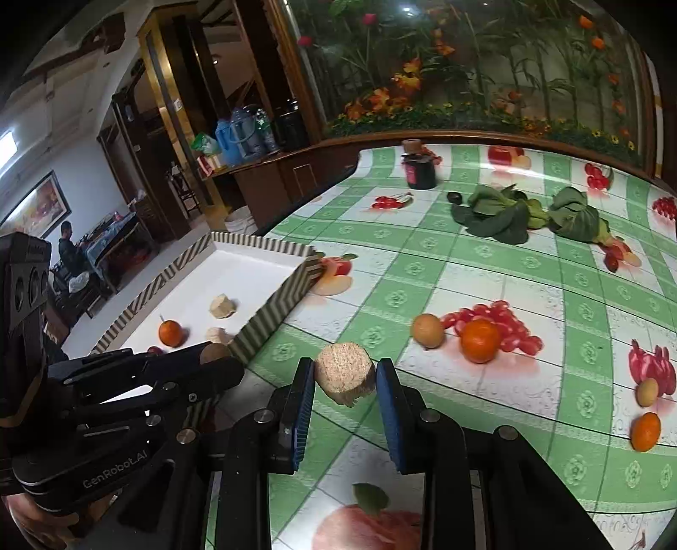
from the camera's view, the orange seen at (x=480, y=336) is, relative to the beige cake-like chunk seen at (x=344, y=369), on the right.
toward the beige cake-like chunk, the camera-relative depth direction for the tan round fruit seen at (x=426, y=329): closer
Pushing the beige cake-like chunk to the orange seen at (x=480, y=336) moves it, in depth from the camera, farther
